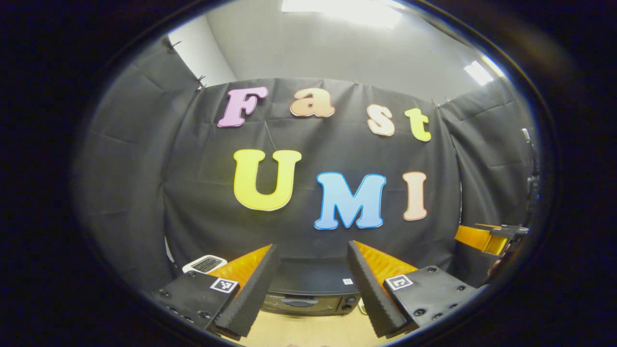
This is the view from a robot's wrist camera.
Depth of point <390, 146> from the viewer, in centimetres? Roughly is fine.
82 cm.
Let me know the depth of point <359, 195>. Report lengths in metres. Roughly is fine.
0.76 m.
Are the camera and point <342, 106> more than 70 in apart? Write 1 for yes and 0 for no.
0
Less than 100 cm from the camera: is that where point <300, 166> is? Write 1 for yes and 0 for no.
1
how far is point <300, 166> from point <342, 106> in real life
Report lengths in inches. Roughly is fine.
20 in.
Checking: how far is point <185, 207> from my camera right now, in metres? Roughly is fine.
0.66 m.
